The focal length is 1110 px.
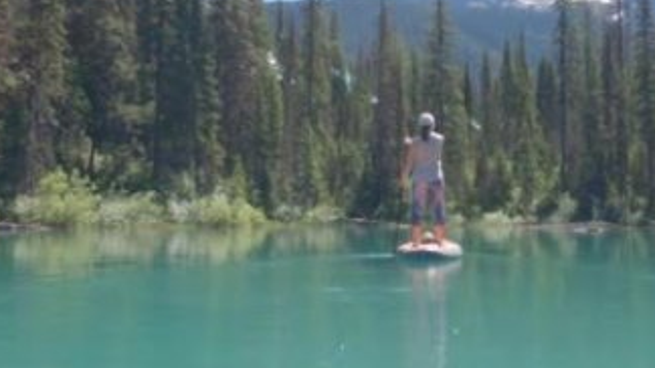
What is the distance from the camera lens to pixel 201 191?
4890 cm

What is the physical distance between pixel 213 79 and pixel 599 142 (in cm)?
2239

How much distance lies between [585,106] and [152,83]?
95.8 feet

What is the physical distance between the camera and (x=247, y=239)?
108 feet

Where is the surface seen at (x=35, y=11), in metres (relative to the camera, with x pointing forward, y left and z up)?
(43.88, 11.57, 6.85)

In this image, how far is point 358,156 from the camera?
249ft

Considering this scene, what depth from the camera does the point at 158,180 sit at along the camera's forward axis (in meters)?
47.2

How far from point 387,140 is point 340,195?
7.89 m

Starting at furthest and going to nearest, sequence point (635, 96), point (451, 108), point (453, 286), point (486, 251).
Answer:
point (451, 108), point (635, 96), point (486, 251), point (453, 286)

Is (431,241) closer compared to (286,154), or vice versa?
(431,241)

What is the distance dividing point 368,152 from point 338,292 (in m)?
58.4

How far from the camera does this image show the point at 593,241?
33263 mm

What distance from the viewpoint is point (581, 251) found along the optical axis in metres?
26.7

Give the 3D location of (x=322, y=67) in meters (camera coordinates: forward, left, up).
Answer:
(78.27, 0.36, 8.22)

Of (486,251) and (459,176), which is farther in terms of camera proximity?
(459,176)

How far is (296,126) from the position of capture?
70.3 metres

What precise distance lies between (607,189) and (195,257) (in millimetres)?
38515

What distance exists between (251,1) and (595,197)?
73.9 ft

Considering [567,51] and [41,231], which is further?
[567,51]

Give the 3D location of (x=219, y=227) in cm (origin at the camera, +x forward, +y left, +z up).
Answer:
(4280, 413, -165)

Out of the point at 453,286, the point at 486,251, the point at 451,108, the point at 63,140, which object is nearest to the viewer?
the point at 453,286

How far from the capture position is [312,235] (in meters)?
37.5

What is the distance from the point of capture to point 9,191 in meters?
39.0
